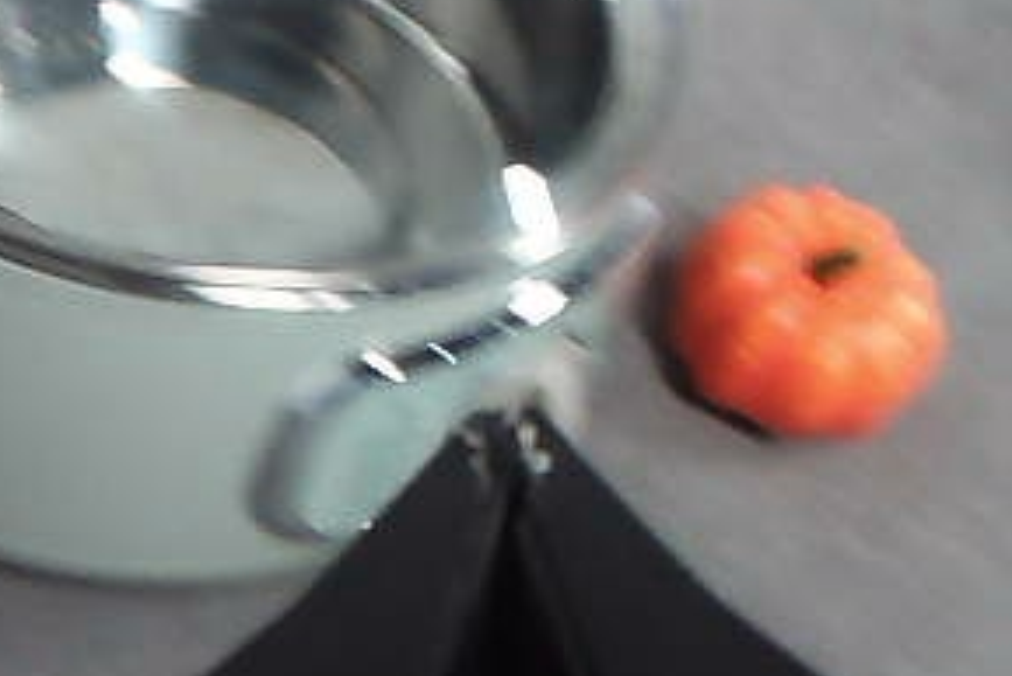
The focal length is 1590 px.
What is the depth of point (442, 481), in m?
0.115
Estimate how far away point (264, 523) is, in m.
0.372
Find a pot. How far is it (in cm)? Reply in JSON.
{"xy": [173, 68], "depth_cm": 52.7}
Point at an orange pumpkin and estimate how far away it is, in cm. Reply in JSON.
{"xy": [810, 323], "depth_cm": 47.8}
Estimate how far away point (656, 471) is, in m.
0.483
